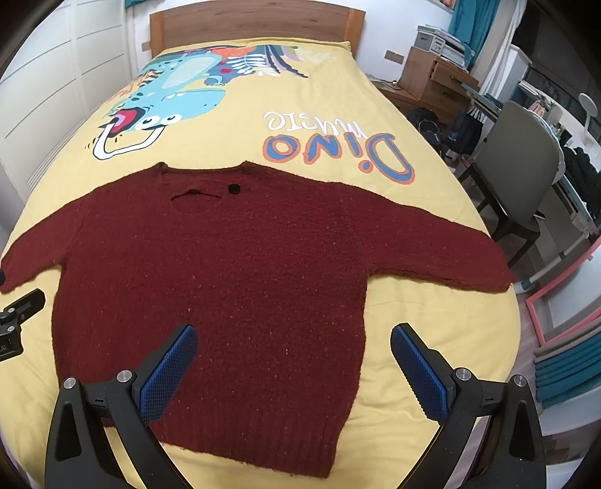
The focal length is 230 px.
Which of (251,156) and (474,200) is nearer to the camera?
(251,156)

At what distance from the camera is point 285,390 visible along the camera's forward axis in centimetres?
23.8

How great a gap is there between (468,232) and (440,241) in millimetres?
113

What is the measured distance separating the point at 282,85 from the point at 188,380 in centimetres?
94.8

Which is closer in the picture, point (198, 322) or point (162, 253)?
point (198, 322)

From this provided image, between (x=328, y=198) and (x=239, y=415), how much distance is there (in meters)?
0.34

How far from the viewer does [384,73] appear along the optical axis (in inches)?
54.26

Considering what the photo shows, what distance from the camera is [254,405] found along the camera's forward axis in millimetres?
224

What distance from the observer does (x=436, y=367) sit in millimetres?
70

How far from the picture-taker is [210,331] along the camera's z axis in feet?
0.85

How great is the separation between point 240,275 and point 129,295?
17.1cm

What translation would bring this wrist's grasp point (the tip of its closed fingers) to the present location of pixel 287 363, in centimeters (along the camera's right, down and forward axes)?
(-1.2, 8.9, 12.5)

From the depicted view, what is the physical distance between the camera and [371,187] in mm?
422

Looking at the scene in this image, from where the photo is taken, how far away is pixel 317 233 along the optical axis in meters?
0.34

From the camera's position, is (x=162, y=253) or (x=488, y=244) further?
(x=488, y=244)

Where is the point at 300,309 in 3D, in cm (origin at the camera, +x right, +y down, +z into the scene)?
(0.5, 6.5, 28.9)

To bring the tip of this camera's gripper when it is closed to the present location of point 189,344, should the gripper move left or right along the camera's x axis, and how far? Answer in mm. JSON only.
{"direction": "left", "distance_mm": 53}

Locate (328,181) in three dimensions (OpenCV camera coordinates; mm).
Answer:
(56, -134, 395)

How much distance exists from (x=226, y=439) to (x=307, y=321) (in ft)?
0.59

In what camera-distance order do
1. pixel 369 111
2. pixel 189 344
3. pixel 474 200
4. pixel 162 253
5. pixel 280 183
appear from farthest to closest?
pixel 474 200
pixel 369 111
pixel 280 183
pixel 162 253
pixel 189 344

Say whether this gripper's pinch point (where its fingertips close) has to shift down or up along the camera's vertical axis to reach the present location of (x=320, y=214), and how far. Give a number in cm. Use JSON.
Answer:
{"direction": "up", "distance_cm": 10.3}

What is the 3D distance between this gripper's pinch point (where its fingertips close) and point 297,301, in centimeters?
16.5

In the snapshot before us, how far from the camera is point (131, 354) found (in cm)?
22.7

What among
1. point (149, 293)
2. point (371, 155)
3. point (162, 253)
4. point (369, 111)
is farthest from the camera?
point (369, 111)

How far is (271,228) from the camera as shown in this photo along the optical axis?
34.1cm

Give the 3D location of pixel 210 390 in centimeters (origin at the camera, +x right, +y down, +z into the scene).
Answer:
(-10.1, 15.4, 22.5)

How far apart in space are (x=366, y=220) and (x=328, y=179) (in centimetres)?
11.7
